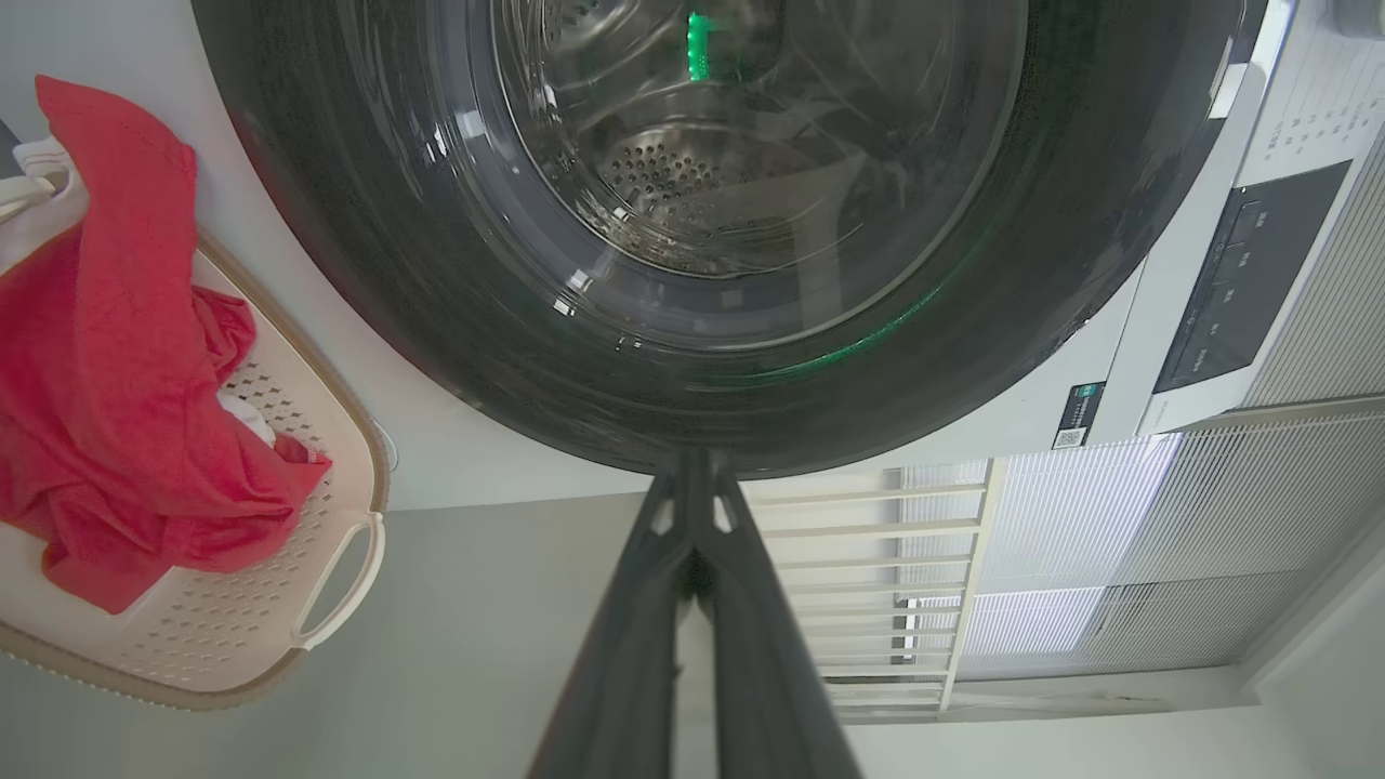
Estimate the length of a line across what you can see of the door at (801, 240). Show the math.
Physical span ≈ 47.2 cm
Edges: (300, 240), (1156, 240)
Span in the image = 1156 − 300 = 856 px
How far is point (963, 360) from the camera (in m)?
0.314
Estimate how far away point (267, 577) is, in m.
0.375
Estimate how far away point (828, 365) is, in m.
0.337
